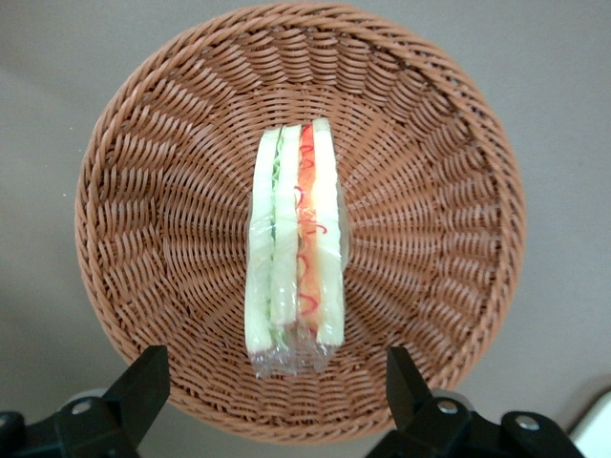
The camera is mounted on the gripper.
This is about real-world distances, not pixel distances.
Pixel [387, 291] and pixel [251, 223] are 133 mm apart.
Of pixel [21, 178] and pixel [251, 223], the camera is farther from pixel [21, 178].
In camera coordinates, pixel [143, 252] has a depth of 281 mm.
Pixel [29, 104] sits 285 mm from the camera.
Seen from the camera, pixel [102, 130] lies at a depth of 234 mm.
